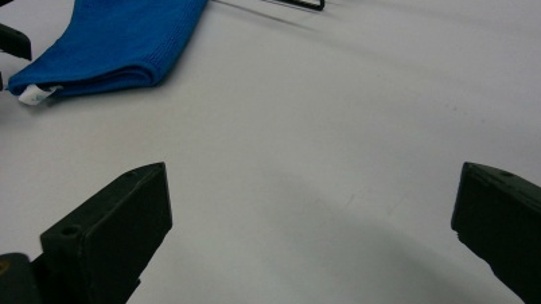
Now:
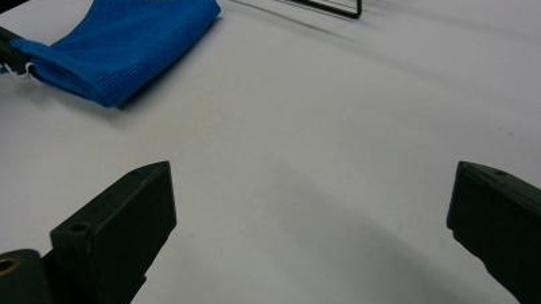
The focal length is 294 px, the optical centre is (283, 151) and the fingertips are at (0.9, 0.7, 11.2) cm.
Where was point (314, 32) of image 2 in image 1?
[281, 25]
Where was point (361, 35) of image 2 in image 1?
[327, 27]
